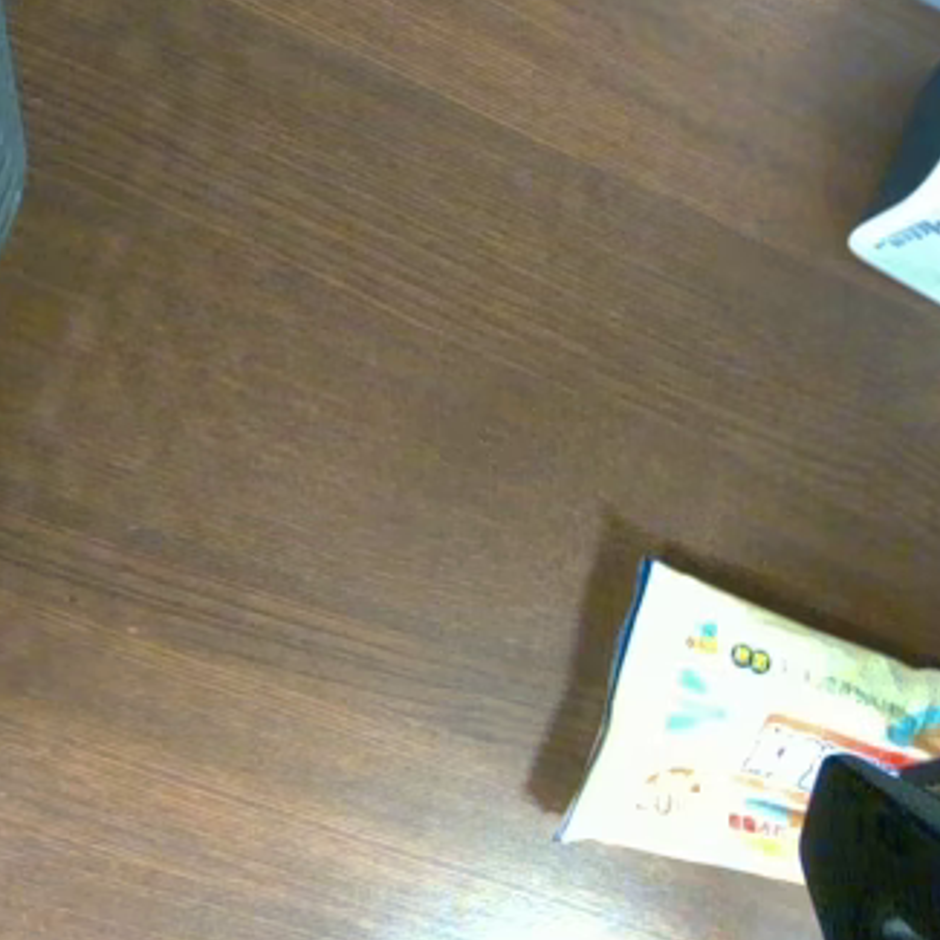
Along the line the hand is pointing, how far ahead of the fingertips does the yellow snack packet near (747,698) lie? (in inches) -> About 11.1 in, forward only.
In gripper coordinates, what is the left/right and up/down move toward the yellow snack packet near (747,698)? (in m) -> Shift 0.187 m to the right and 0.213 m down.
